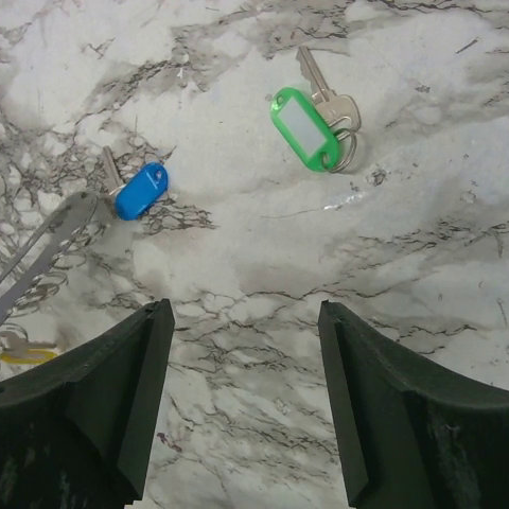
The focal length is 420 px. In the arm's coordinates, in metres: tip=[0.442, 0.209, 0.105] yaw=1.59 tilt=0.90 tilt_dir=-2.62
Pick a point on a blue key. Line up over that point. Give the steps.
Blue key: pixel (146, 186)
Spot straight below the gripper: (333, 277)
Gap right in the picture ~ -0.126 m
Gap up in the picture ~ 0.053 m
Picture right, in the arm's axes = (cos(yaw), sin(yaw)) = (cos(1.59), sin(1.59)) = (-0.019, 1.000)
Picture up, in the arm's axes = (-sin(yaw), cos(yaw)) = (-1.000, -0.019)
Move = gap right * picture right + gap up * picture up = -0.126 * (-0.019, 1.000) + 0.053 * (-1.000, -0.019) = (-0.051, -0.127) m
Target = tip + move = (0.442, 0.209) + (-0.051, -0.127) = (0.391, 0.082) m
Distance to move = sqrt((-0.051)**2 + (-0.127)**2) = 0.137 m
Lined up before moving (within 0.02 m)? 0.137 >= 0.02, so no
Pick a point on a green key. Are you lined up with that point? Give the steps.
Green key: pixel (295, 117)
Spot straight below the gripper: (333, 277)
Gap right in the picture ~ -0.018 m
Gap up in the picture ~ 0.083 m
Picture right, in the arm's axes = (cos(yaw), sin(yaw)) = (cos(1.59), sin(1.59)) = (-0.019, 1.000)
Picture up, in the arm's axes = (-sin(yaw), cos(yaw)) = (-1.000, -0.019)
Move = gap right * picture right + gap up * picture up = -0.018 * (-0.019, 1.000) + 0.083 * (-1.000, -0.019) = (-0.083, -0.020) m
Target = tip + move = (0.442, 0.209) + (-0.083, -0.020) = (0.359, 0.189) m
Distance to move = sqrt((-0.083)**2 + (-0.020)**2) = 0.085 m
Lined up (within 0.02 m)? 0.085 >= 0.02, so no
